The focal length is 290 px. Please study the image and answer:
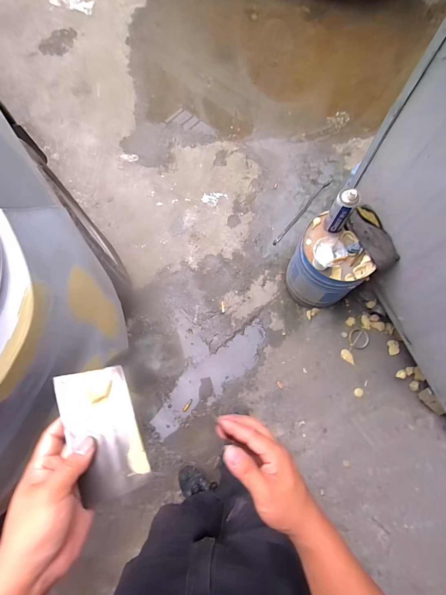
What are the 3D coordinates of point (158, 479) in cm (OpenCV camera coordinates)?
(-24.7, 69.3, 110.8)

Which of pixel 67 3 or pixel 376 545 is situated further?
pixel 67 3

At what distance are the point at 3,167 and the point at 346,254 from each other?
929 millimetres

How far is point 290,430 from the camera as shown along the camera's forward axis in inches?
45.72

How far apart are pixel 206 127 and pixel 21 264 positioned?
4.858ft

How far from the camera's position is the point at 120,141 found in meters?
1.581

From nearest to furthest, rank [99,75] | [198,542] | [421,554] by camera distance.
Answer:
[198,542], [421,554], [99,75]

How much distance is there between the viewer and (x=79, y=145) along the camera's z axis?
157.0 cm

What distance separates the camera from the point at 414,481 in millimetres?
1045

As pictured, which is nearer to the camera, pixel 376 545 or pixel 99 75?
pixel 376 545

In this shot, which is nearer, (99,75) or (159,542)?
(159,542)

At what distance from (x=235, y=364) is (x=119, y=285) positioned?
57.6 centimetres

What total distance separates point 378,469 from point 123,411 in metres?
1.141

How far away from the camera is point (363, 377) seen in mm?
1225

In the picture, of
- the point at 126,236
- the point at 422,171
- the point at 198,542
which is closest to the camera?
the point at 198,542

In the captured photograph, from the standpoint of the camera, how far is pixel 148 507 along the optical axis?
109.3 cm

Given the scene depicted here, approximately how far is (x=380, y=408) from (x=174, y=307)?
37.75 inches

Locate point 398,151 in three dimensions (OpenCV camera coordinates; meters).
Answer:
(0.476, -0.397, 0.789)

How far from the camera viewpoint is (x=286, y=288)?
1323 millimetres

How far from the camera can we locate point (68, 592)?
1117 millimetres

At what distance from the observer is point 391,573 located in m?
0.941

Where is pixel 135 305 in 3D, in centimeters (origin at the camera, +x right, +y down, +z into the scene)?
(-38.7, 3.4, 129.1)

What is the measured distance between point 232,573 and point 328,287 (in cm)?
83.6
